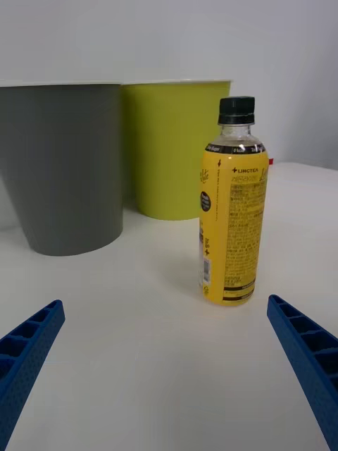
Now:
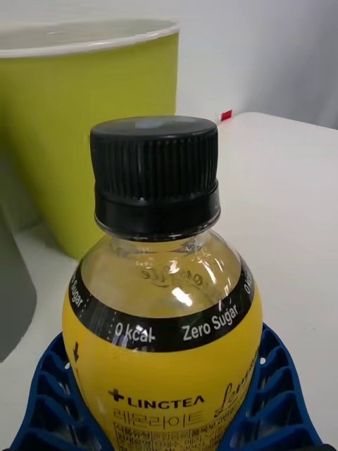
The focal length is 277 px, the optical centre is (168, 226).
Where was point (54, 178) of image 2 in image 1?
[152, 149]
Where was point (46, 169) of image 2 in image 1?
[150, 143]
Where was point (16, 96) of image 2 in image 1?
[147, 101]
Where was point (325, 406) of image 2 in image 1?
[302, 281]
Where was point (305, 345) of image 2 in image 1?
[296, 260]
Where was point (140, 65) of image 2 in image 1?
[208, 91]
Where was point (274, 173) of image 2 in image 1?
[298, 191]
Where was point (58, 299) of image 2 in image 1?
[136, 229]
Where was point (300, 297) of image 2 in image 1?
[299, 242]
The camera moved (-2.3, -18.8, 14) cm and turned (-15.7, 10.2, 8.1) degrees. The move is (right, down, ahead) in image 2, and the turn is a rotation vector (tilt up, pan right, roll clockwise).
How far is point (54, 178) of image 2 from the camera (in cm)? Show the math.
Same point in image 1: (152, 149)
Lens distortion: small
With the camera's turn undone = (152, 149) rotated by (15.7, -10.2, -8.1) degrees = (77, 61)
Shift in y = 61 - 178 = -117 px
Pixels from centre = 61 - 226 = -165 px
Depth = (focal length * move down - pixels from centre * move ahead) / shift = (277 * (-18.8) - (-165) * 14) / (-117) = (-5207.6 - (-2310)) / (-117) = -2897.6 / (-117) = 24.8 cm
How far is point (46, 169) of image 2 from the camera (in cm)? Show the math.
Same point in image 1: (150, 143)
Lens distortion: small
With the camera's turn undone = (150, 143) rotated by (15.7, -10.2, -8.1) degrees = (73, 54)
Shift in y = 54 - 169 = -115 px
Pixels from centre = 54 - 226 = -172 px
Depth = (focal length * move down - pixels from centre * move ahead) / shift = (277 * (-18.8) - (-172) * 14) / (-115) = (-5207.6 - (-2408)) / (-115) = -2799.6 / (-115) = 24.3 cm
